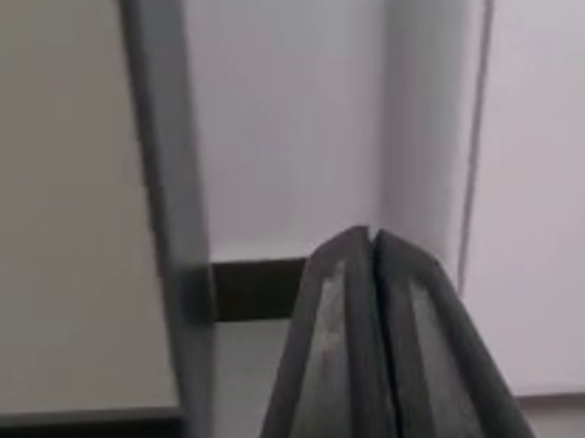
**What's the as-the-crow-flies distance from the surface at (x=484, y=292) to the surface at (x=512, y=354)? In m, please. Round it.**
0.05

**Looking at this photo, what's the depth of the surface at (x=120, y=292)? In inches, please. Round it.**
18

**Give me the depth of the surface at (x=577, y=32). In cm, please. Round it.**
41

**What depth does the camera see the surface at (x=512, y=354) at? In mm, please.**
508

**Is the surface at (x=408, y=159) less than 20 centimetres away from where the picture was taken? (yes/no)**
no

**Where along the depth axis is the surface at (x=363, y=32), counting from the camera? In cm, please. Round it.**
63

